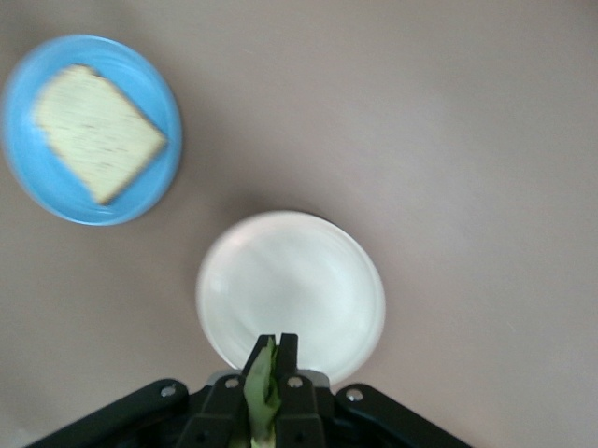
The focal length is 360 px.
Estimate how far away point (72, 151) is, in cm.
40.1
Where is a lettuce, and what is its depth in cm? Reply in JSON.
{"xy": [261, 388], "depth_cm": 11.6}
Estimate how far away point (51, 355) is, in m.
0.46
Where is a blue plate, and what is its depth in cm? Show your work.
Position in the image: (55, 200)
Edge pixels: (87, 224), (96, 36)
Size in pixels = sqrt((96 - 87)^2 + (224 - 36)^2) = 188 px
Physical size: about 20.1 cm
Distance from the camera = focal length * physical size / size in pixels = 360 * 20.1 / 188 = 38.5 cm
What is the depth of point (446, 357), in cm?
40.5
